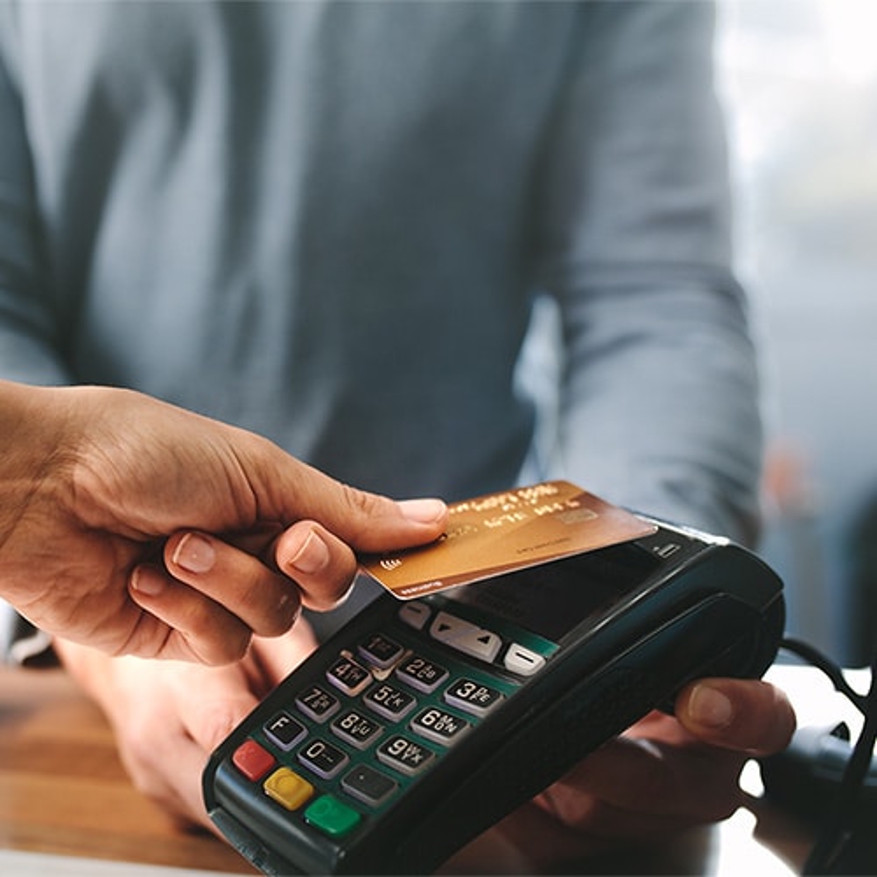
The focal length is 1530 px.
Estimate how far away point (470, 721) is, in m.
0.395
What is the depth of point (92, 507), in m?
0.436
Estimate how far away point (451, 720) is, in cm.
39.9
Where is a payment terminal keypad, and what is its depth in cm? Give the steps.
Pixel: (383, 713)
Edges: (256, 793), (509, 632)
Size in pixels = sqrt((509 - 256)^2 + (793 - 632)^2) = 300 px
Real size: about 8.0 cm
Distance = focal length * real size / size in pixels = 1530 * 8.0 / 300 = 40.8 cm
